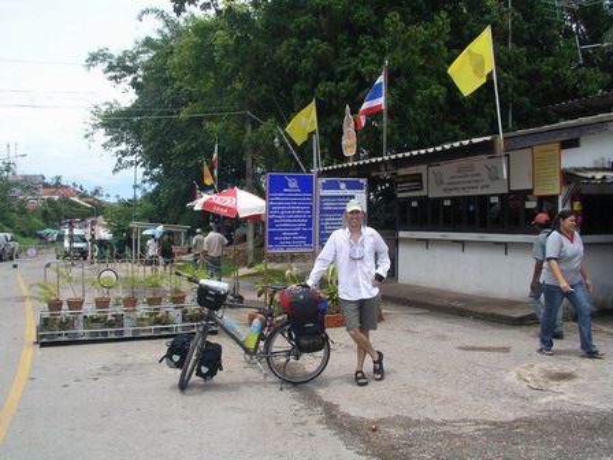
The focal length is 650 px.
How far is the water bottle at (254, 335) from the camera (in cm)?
633.0
